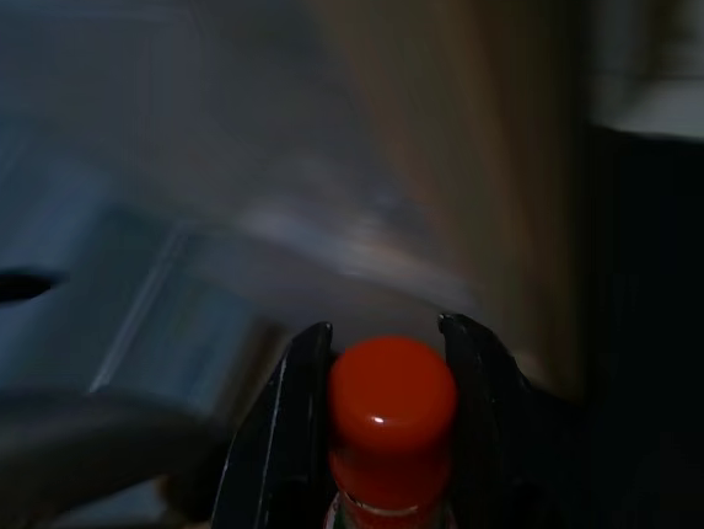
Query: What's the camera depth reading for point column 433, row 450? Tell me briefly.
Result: 78 millimetres.
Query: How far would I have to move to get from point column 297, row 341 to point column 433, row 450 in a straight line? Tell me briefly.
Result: Just about 29 millimetres.
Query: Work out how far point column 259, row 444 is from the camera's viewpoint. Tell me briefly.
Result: Close to 71 millimetres.
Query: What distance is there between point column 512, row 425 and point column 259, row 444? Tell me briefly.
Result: The distance is about 36 millimetres.
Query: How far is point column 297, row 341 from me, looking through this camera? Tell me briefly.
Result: The depth is 89 millimetres.
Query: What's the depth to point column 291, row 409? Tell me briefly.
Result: The camera is 75 millimetres from point column 291, row 409.
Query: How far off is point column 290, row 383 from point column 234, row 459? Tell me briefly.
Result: 14 millimetres
